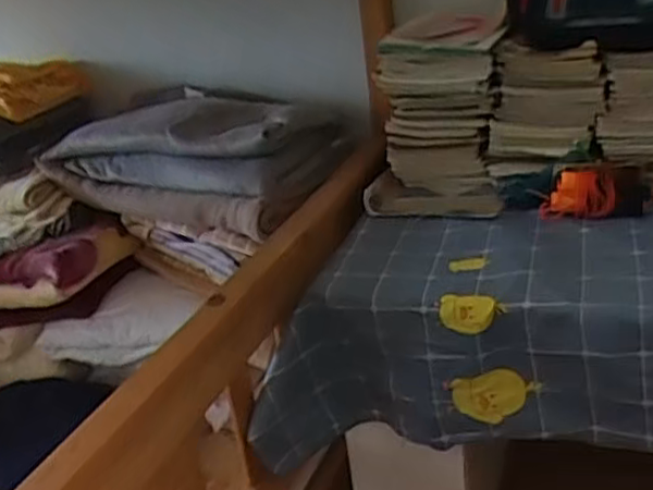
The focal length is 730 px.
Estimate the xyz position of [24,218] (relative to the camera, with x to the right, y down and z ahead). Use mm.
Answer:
(-671, -59, 1667)

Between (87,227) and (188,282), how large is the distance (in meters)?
0.290

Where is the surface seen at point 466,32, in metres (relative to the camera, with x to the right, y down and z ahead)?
(0.247, -0.376, 1.278)

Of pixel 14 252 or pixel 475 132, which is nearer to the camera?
pixel 475 132

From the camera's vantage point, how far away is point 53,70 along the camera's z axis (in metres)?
1.886

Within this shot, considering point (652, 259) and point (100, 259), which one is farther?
point (100, 259)

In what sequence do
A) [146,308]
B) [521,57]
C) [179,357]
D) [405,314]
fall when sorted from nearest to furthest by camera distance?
[179,357] < [405,314] < [521,57] < [146,308]

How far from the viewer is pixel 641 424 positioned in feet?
3.497

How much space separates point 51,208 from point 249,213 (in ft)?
1.744

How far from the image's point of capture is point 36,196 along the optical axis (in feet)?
5.613

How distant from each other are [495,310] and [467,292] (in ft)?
0.209

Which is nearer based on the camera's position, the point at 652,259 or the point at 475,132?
the point at 652,259

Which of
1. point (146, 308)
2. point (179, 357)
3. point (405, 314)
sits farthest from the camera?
point (146, 308)

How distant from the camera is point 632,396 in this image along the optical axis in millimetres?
1036

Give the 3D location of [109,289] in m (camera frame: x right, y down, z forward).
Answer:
(-0.499, 0.101, 1.713)

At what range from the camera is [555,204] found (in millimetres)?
1254

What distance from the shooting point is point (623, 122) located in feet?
3.983

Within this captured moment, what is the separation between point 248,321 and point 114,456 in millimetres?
319

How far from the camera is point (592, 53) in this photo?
1.163 meters

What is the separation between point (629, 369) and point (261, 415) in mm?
588

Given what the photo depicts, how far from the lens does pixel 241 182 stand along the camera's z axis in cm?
150.5

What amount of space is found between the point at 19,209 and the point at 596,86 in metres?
1.244

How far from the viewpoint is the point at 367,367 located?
1199 mm
